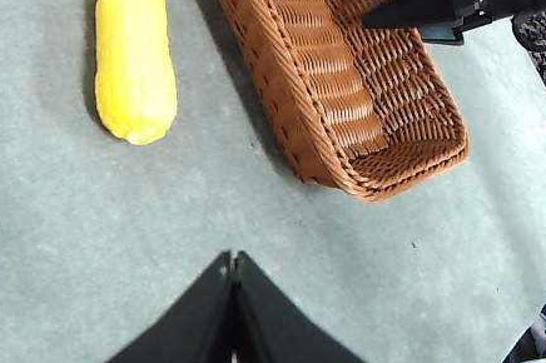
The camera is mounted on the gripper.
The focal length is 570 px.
1. Is the corn on the gripper's line, within 1 inch? Answer in JSON.
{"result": false}
2. What forward advance puts the fingertips level with the corn in inches? Answer in JSON.
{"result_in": 8.4}
